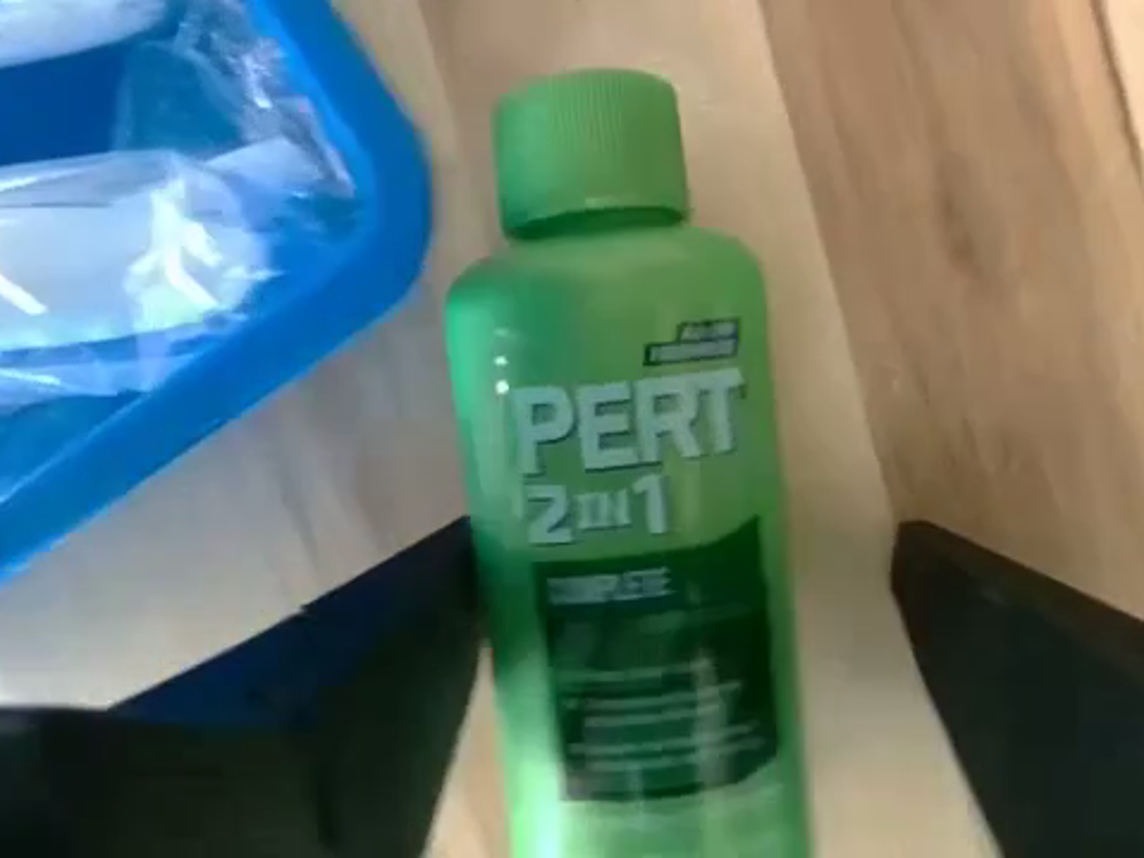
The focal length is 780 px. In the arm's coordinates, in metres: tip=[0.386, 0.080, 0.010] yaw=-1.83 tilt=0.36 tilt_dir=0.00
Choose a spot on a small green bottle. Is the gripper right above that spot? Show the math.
Small green bottle: at (624, 524)
Spot straight below the gripper: (699, 569)
Error right in the picture ≈ -0.008 m
Error up in the picture ≈ 0.009 m
Picture right, in the arm's axes = (cos(yaw), sin(yaw)) = (cos(-1.83), sin(-1.83)) = (-0.256, -0.967)
Picture up, in the arm's axes = (-sin(yaw), cos(yaw)) = (0.967, -0.256)
Move = error right * picture right + error up * picture up = -0.008 * (-0.256, -0.967) + 0.009 * (0.967, -0.256) = (0.011, 0.005) m
Goal = tip + move = (0.386, 0.080) + (0.011, 0.005) = (0.397, 0.085) m
Length of the move = sqrt(0.011^2 + 0.005^2) = 0.012 m
Lined up (within 0.02 m)? 0.012 < 0.02, so yes
